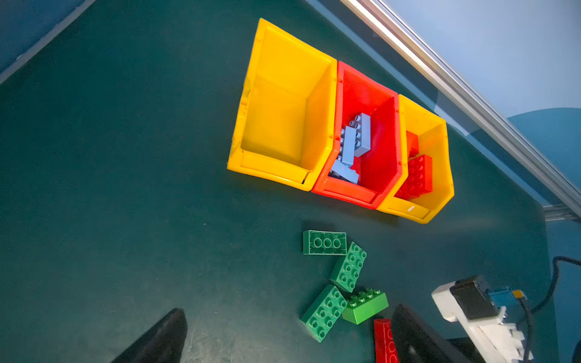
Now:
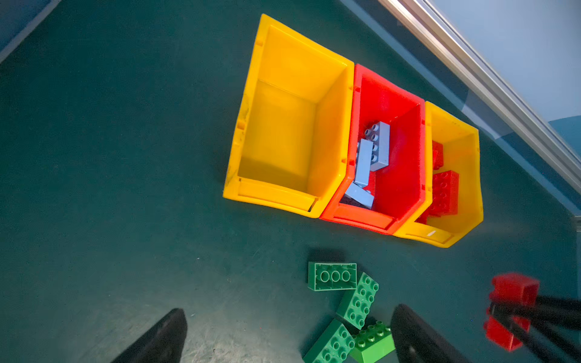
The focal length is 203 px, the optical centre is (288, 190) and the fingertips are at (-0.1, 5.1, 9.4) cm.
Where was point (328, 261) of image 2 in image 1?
[320, 230]
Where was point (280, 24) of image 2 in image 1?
[275, 26]
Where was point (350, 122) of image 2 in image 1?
[335, 105]
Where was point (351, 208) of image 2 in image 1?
[339, 182]
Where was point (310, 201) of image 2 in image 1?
[303, 174]
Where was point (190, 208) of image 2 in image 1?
[196, 180]
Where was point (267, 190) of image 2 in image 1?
[266, 162]
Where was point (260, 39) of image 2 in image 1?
[259, 37]
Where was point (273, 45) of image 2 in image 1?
[269, 44]
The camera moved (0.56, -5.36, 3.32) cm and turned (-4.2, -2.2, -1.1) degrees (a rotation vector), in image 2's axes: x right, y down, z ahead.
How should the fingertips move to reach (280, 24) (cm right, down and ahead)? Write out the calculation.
Same point in image 1: (275, 26)
Lens distortion: small, but non-square pixels can throw off triangulation
Depth by eye ≈ 22.8 cm
Right of the camera ≈ -0.9 cm
Down from the camera ≈ -17.6 cm
From the fingertips = (right, down, depth) - fingertips = (-0.9, -17.6, 22.8) - (-0.1, 5.1, 9.4) = (-0.8, -22.7, 13.4) cm
If I closed now, would that point be between the fingertips? no
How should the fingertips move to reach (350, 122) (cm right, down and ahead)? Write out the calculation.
Same point in image 1: (335, 105)
Lens distortion: small, but non-square pixels can throw off triangulation
Depth by eye ≈ 24.2 cm
Right of the camera ≈ 7.5 cm
Down from the camera ≈ -7.7 cm
From the fingertips = (right, down, depth) - fingertips = (7.5, -7.7, 24.2) - (-0.1, 5.1, 9.4) = (7.6, -12.8, 14.8) cm
If I closed now, would that point be between the fingertips? no
